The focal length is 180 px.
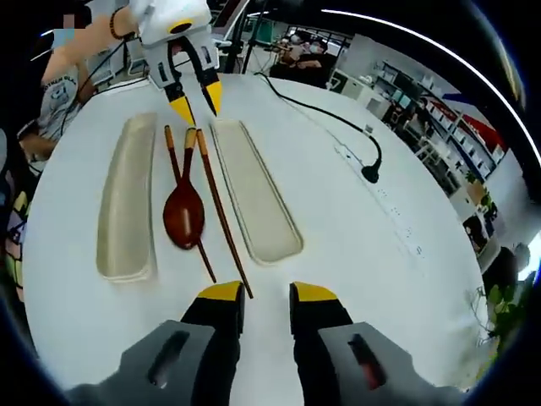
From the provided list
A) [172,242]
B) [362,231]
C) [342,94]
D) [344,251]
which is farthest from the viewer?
[342,94]

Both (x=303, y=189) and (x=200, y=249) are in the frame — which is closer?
(x=200, y=249)

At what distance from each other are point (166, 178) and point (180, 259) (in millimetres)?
97

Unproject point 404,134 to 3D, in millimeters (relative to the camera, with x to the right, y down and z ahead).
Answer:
(2741, -1368, 2629)

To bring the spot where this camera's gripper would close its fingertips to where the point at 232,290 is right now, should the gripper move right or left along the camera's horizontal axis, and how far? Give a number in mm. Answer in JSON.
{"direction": "left", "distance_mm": 32}

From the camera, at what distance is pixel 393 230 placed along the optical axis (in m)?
0.228

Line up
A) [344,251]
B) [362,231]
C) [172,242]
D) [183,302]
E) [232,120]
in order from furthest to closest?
[232,120], [362,231], [344,251], [172,242], [183,302]

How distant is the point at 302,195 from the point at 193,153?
0.491 ft

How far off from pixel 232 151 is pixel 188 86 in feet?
0.983

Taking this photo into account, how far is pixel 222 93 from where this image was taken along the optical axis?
0.352 m

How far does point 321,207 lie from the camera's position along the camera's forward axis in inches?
8.37

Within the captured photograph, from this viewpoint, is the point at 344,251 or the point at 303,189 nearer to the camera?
the point at 344,251

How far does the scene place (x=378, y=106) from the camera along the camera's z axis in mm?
2576

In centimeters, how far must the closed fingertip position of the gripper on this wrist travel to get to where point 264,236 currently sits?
5.0

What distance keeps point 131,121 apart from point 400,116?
13.248 ft

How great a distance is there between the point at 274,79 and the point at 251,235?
60.9cm

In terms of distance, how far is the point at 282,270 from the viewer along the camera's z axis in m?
0.153

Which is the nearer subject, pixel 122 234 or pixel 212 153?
pixel 122 234

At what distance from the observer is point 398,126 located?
265.9 cm

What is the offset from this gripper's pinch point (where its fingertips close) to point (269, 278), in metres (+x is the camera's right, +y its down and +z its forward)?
(-0.011, 0.011, 0.018)

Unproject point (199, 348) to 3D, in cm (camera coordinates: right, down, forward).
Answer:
(-2.4, 5.1, 4.4)

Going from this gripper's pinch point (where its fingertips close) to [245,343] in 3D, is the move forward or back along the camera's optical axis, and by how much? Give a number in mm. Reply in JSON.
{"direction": "back", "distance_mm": 21}

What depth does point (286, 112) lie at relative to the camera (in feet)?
1.178

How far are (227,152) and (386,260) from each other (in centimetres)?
25.7

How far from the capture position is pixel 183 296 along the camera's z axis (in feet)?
0.382

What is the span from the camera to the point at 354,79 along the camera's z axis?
221.2 cm

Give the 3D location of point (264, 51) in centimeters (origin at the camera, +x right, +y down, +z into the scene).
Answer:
(-4.7, -160.7, 138.4)
